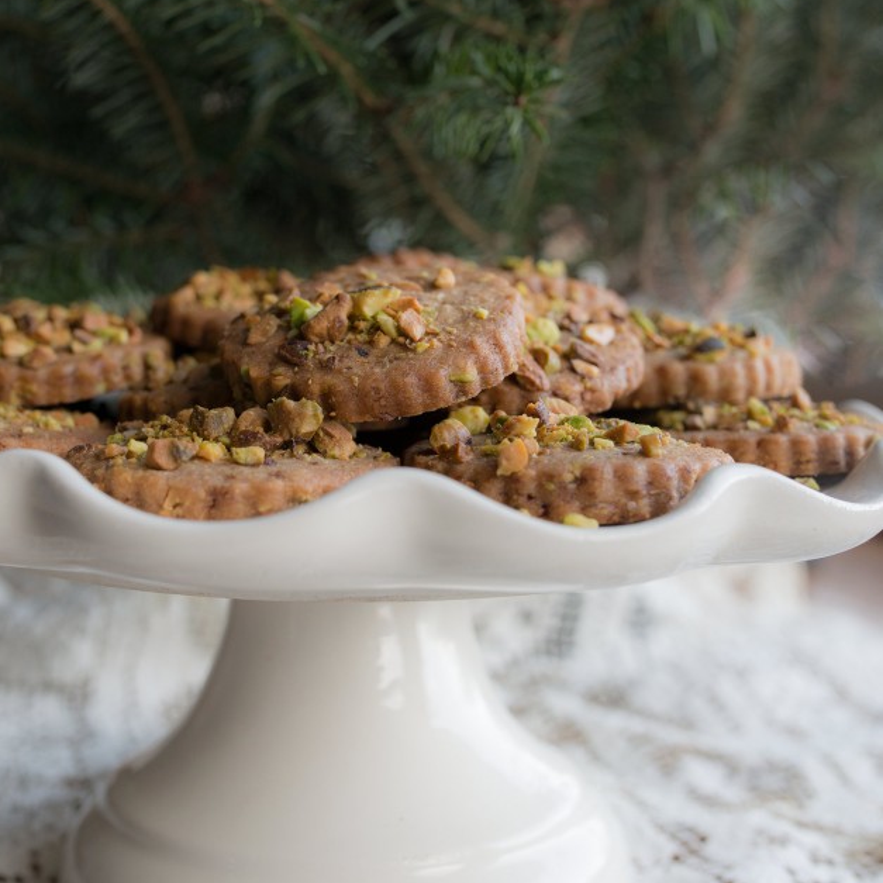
Q1. Let me check the distance from the cake stand base at (x=345, y=821) to the shortbread cookie at (x=230, y=461).
A1. 4.5 inches

Q2. What is the longest measurement of the shortbread cookie at (x=230, y=461)?
A2. 2.4 inches

Q3. which is nearer, the shortbread cookie at (x=230, y=461) or the cake stand base
A3. the shortbread cookie

